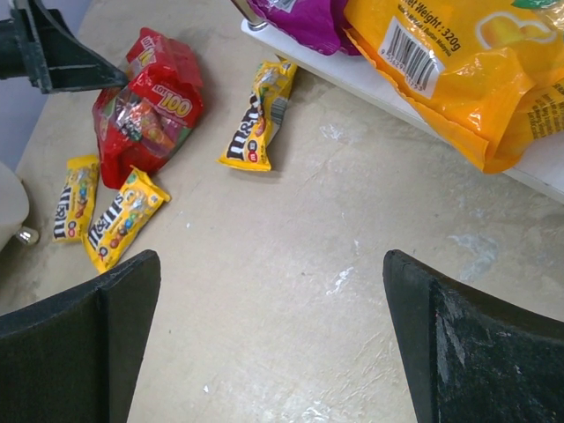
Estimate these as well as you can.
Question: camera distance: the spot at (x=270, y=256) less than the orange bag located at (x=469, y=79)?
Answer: no

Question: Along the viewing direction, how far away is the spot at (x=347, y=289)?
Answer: roughly 30.1 cm

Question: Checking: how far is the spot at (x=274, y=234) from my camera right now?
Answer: roughly 35.2 cm

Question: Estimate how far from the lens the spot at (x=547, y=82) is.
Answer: roughly 16.3 cm

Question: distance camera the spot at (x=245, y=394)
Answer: roughly 32.0 cm

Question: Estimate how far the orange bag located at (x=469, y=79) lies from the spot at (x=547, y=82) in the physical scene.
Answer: roughly 3.1 cm

